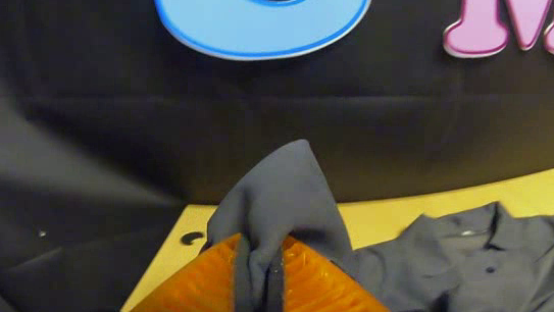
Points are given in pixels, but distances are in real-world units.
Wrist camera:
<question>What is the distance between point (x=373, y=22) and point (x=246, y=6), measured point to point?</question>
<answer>About 7 inches</answer>
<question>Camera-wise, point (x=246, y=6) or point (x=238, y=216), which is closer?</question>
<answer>Point (x=238, y=216)</answer>
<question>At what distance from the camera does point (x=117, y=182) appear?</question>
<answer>About 22 inches</answer>
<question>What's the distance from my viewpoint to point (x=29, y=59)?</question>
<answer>About 15 inches</answer>
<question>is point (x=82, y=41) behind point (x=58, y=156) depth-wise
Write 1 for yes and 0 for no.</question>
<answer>0</answer>
